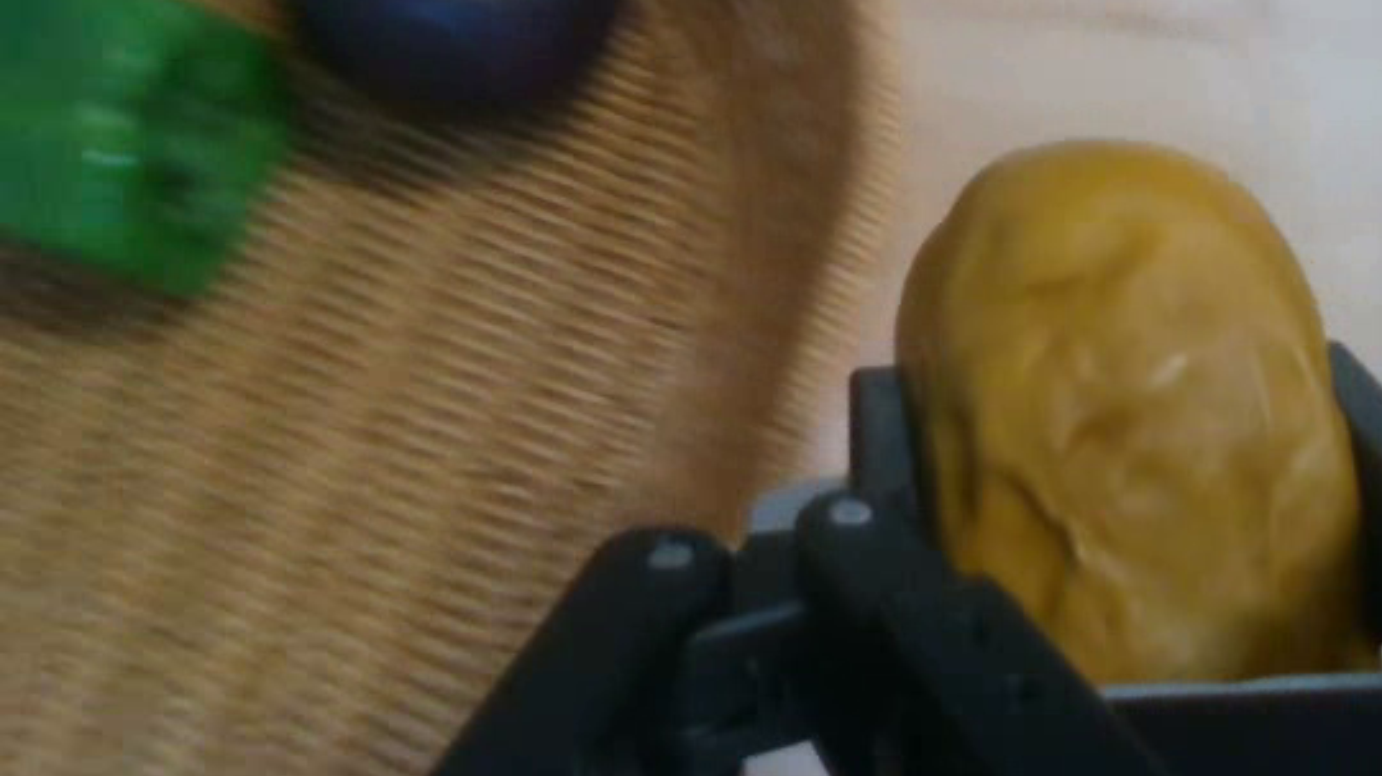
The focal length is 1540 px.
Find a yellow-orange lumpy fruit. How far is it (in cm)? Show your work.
Pixel: (1124, 398)
Edge pixels: (929, 475), (1330, 378)
Span in the image = sqrt((1330 - 929)^2 + (475 - 378)^2) = 413 px
Physical span ≈ 4.2 cm
Depth = focal length * physical span / span in the image = 1540 * 4.2 / 413 = 15.7 cm
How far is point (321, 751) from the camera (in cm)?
34.1
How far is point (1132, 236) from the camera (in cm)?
15.9
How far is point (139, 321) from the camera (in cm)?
37.5
